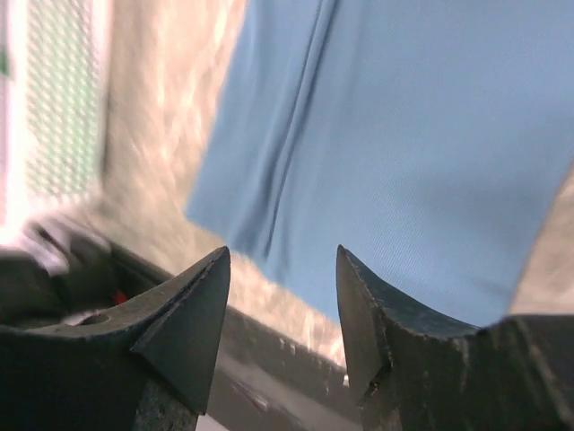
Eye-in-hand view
Q1. Depth estimate for the spot at pixel (75, 76), please.
A1. about 368mm

Q2. What's the spatial distance between the spot at pixel (75, 76) and the spot at pixel (531, 260)?
A2. about 440mm

Q3. please estimate depth for the spot at pixel (531, 260)
A3. about 207mm

